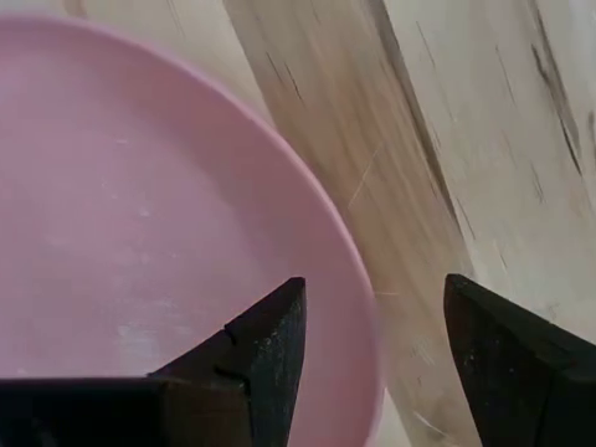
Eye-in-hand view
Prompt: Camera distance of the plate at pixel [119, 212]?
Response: 14.1 centimeters

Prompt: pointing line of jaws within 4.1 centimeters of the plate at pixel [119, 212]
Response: no

